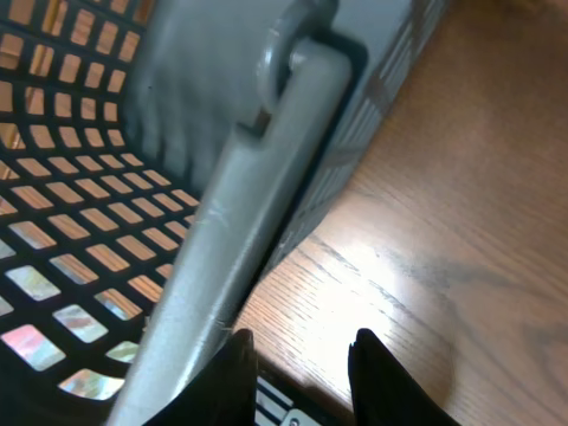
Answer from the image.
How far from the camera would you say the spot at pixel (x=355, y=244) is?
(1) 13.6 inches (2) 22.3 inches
1
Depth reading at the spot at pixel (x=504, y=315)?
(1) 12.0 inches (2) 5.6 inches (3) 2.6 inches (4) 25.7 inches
1
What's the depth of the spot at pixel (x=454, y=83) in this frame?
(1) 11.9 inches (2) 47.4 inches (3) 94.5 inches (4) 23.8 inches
1
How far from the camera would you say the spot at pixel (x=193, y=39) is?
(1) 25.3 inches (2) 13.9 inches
2
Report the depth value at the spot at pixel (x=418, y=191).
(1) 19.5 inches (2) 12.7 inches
2
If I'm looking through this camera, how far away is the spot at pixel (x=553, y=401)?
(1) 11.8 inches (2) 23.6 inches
1
